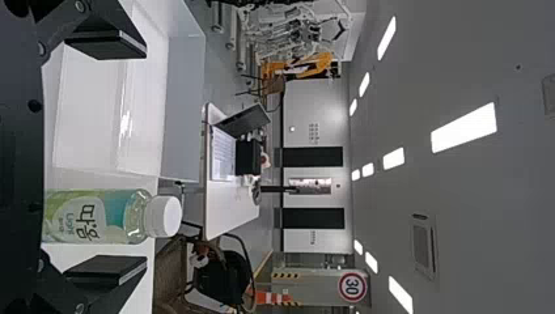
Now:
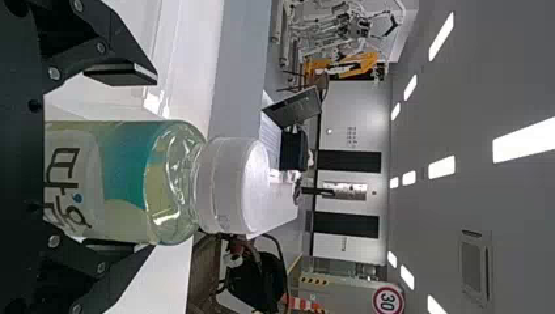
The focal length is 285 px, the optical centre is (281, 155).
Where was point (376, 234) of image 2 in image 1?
[342, 225]
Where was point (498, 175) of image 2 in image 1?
[438, 164]
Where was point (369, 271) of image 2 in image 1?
[339, 261]
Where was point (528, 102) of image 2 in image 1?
[455, 99]
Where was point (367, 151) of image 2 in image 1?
[329, 146]
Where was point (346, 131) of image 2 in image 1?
[308, 128]
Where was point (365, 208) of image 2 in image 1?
[331, 201]
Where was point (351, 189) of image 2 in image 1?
[316, 183]
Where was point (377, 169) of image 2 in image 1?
[340, 163]
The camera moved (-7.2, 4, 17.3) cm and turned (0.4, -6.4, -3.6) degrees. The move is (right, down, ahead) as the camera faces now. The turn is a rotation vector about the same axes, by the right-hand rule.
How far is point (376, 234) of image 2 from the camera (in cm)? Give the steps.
Match in image 1: (342, 225)
Lens distortion: small
With the camera's turn undone = (342, 225) rotated by (-0.4, 6.4, 3.6) degrees = (372, 234)
Shift in x = 372 - 376 = -4 px, too small to triangulate
Depth by eye ≈ 717.7 cm
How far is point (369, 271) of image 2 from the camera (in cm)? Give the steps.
Match in image 1: (339, 261)
Lens distortion: small
With the camera's turn undone = (339, 261) rotated by (-0.4, 6.4, 3.6) degrees = (366, 271)
Shift in x = 366 - 369 = -3 px, too small to triangulate
Depth by eye ≈ 708.6 cm
